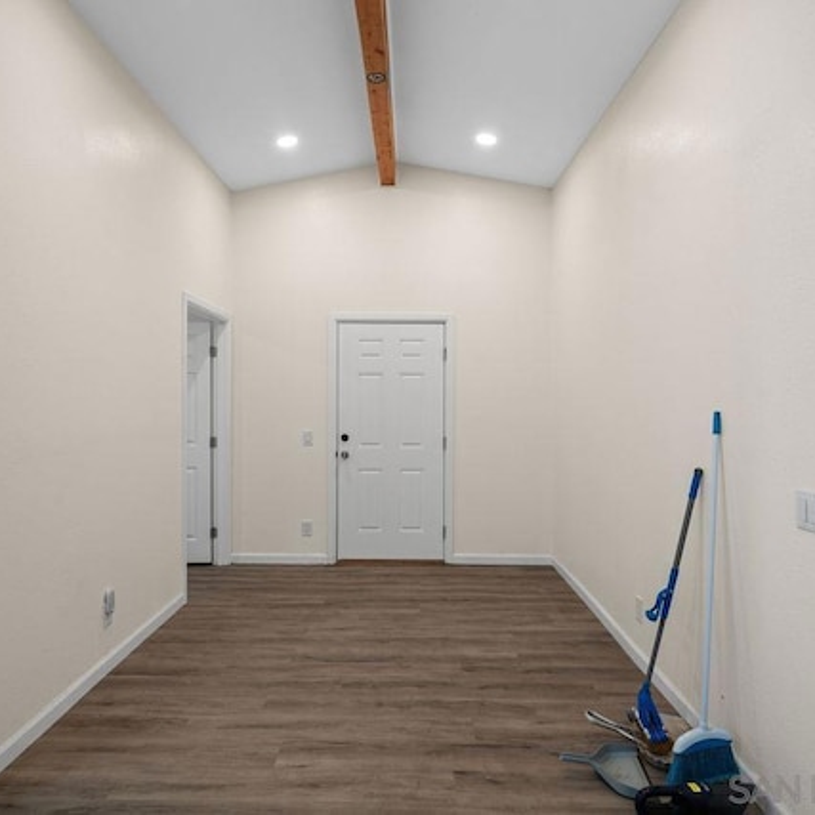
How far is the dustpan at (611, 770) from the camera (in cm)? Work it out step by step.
Endpoints: (562, 753), (635, 798)
Real size ≈ 29.0 cm
Size in the image = √((635 - 562)² + (798 - 753)²) = 86 px
Focal length ≈ 590 px
Distance from the camera = focal length × real size / size in the image = 590 × 29.0 / 86 = 199.0 cm
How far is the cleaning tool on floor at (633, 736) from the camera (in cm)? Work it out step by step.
Endpoints: (587, 709), (667, 767)
Real size ≈ 35.8 cm
Size in the image = √((667 - 587)² + (767 - 709)²) = 99 px
Distance from the camera = focal length × real size / size in the image = 590 × 35.8 / 99 = 213.4 cm
